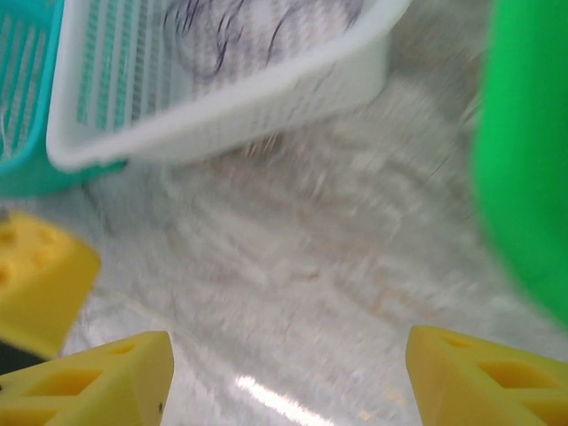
Report the depth value at the point at <178, 56>. Use mm. Reply in plain English. Answer: The range from the camera to the point at <178, 56> is 349 millimeters.
What distance separates the point at <48, 338> from the camera? Use mm. Reply in plain English. Answer: The range from the camera to the point at <48, 338> is 121 millimeters.
delta depth the point at <19, 250> vs the point at <18, 388>? Use mm. Reply in plain English. Answer: Subtracting the depth of the point at <18, 388> from that of the point at <19, 250> gives 60 millimeters.
I'd like the distance from the camera to the point at <303, 283>. Use mm. Reply in plain English. Answer: Along the camera's viewing axis, the point at <303, 283> is 243 millimeters out.
I'm trying to figure out if the point at <329, 189> or the point at <104, 413> is closer to the camera. Which? Reply in plain English. Answer: Between the point at <329, 189> and the point at <104, 413>, the one closer to the camera is the point at <104, 413>.
I need the actual distance from the point at <19, 250> to the point at <104, 413>, not the on-screen one. Use mm. Reply in plain English. Answer: The distance separating the point at <19, 250> and the point at <104, 413> is roughly 91 millimeters.
Estimate the true distance between the point at <18, 388> and the point at <329, 189>. Use mm. Reply in plain English. Answer: The actual distance between the point at <18, 388> and the point at <329, 189> is close to 210 millimeters.
